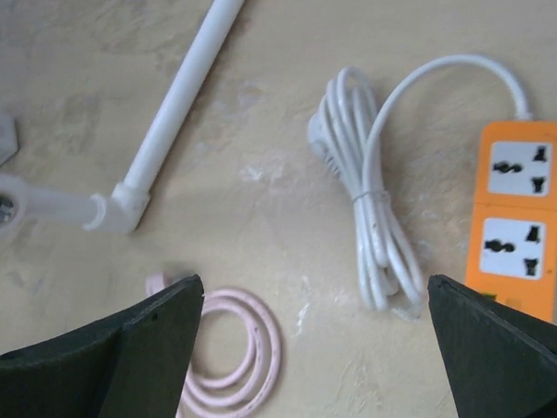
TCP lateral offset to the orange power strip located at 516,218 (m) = 0.121 right
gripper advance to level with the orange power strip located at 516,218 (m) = 0.076
